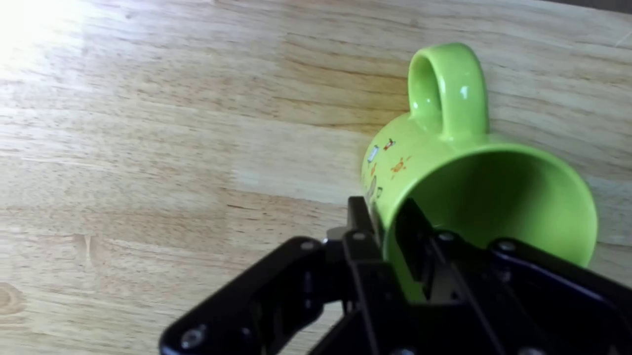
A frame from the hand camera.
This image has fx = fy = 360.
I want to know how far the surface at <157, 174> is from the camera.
24.0 centimetres
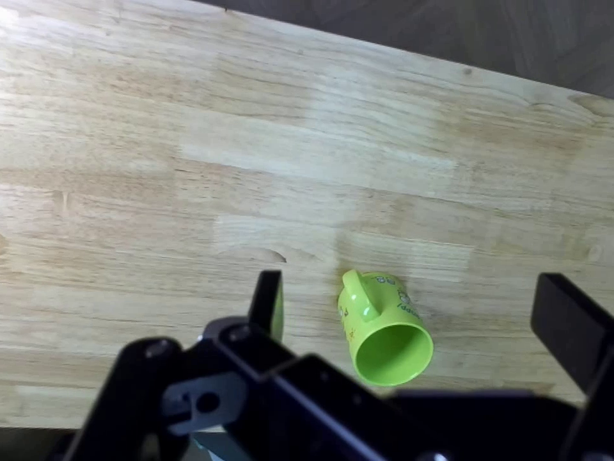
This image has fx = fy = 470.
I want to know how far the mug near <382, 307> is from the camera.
48.3 centimetres
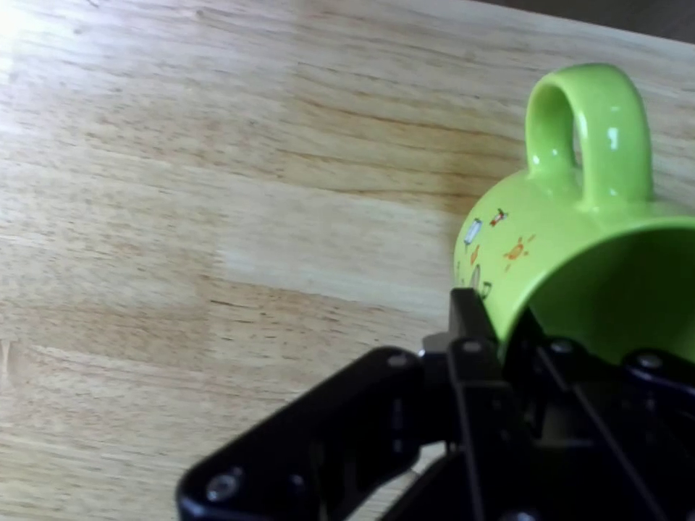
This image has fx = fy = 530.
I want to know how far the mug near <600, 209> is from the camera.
13.5 centimetres
